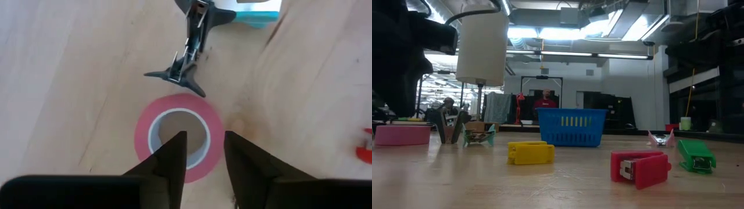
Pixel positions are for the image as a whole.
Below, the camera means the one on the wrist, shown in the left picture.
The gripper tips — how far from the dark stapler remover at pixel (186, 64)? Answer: Approximately 0.044 meters.
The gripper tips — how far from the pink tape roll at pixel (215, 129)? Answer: Approximately 0.019 meters.
